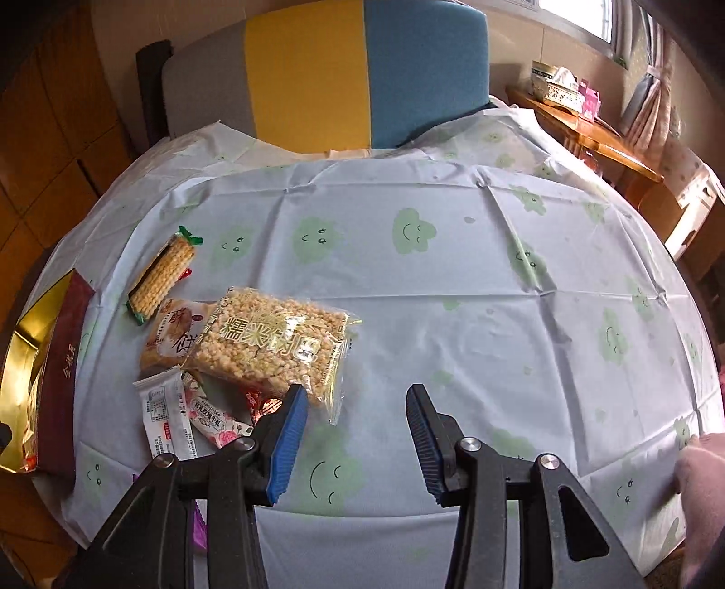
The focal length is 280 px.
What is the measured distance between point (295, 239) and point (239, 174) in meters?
0.206

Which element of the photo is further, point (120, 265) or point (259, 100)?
point (259, 100)

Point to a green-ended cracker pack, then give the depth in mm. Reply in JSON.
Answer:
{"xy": [161, 272], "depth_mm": 223}

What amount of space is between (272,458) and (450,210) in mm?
297

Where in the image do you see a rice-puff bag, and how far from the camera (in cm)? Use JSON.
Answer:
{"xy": [272, 340], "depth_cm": 17.8}

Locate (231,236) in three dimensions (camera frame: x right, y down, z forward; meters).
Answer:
(-0.141, -0.090, 0.284)

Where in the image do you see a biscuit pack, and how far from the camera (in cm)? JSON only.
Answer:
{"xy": [175, 335], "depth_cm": 19.4}

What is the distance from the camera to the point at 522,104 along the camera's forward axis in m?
0.621

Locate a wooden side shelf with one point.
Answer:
(589, 132)

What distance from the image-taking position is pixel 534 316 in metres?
0.208

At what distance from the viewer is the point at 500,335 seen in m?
0.202

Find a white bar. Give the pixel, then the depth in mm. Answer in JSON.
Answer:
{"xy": [166, 417], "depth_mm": 158}

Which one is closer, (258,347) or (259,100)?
(258,347)

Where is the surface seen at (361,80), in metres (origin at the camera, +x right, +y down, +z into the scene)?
(0.017, -0.689, 0.598)

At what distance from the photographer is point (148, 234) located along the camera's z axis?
0.309 meters

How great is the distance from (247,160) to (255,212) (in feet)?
1.513

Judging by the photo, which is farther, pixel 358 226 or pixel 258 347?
pixel 358 226

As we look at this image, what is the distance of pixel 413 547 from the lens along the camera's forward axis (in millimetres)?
125

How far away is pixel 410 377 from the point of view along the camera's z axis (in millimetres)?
191

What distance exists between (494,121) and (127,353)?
2.913ft

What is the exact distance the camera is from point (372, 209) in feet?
0.953

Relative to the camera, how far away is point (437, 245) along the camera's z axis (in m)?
0.257
